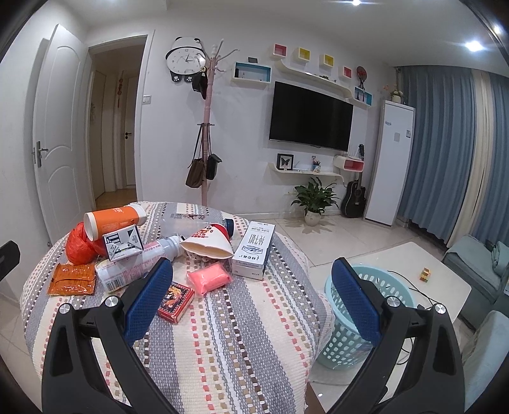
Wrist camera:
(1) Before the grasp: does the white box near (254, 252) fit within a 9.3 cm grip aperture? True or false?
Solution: True.
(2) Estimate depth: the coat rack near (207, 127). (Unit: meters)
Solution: Around 1.494 m.
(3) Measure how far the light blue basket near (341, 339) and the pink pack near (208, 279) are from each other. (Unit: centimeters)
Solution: Around 33.7 cm.
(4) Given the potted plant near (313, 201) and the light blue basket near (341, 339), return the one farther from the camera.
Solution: The potted plant.
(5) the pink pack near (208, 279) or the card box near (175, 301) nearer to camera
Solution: The card box.
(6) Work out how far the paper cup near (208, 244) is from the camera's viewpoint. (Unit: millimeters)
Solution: Around 316 mm.
